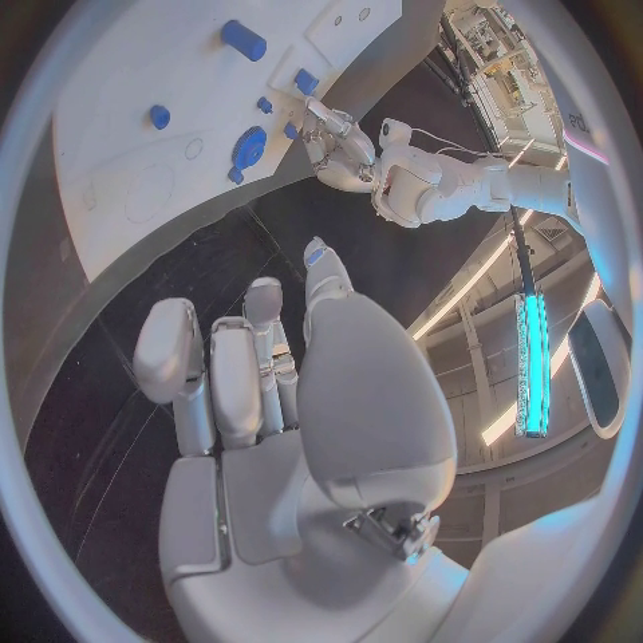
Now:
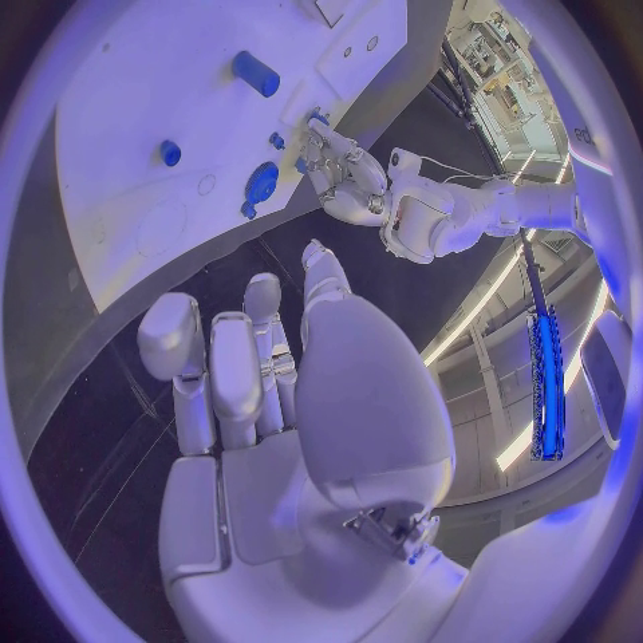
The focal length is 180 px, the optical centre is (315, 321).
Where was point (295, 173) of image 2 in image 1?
[284, 139]
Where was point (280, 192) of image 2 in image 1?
[269, 157]
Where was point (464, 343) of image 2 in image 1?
[453, 320]
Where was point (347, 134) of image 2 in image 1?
[340, 106]
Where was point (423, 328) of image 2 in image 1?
[413, 301]
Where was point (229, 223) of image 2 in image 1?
[216, 188]
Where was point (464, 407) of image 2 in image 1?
[450, 383]
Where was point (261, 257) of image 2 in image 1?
[250, 227]
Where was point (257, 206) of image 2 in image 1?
[245, 172]
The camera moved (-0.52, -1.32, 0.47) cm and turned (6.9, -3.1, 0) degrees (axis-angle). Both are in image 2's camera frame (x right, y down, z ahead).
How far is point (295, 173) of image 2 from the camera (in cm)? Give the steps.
Match in image 1: (284, 139)
Lens distortion: too large to triangulate
Estimated depth ≈ 30.9 cm
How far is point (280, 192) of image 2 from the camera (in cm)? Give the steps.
Match in image 1: (269, 157)
Lens distortion: too large to triangulate
Estimated depth ≈ 32.6 cm
